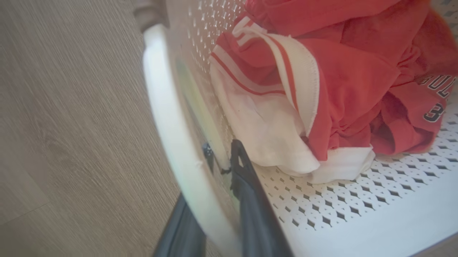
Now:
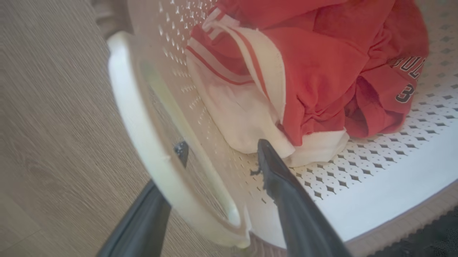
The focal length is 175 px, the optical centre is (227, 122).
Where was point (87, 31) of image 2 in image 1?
[115, 29]
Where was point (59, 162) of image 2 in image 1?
[75, 141]
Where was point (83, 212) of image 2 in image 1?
[90, 188]
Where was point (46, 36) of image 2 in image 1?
[79, 30]
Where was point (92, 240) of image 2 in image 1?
[95, 216]
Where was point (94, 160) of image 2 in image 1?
[107, 142]
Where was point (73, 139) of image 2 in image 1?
[91, 121]
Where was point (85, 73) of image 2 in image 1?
[109, 65]
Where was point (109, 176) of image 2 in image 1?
[119, 158]
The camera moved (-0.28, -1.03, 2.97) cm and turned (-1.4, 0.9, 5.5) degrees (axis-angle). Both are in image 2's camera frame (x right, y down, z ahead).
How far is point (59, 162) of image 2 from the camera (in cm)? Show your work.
Match in image 1: (75, 141)
Lens distortion: too large to triangulate
Depth by eye ≈ 23.9 cm
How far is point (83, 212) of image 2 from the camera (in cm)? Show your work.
Match in image 1: (90, 188)
Lens distortion: too large to triangulate
Depth by eye ≈ 26.0 cm
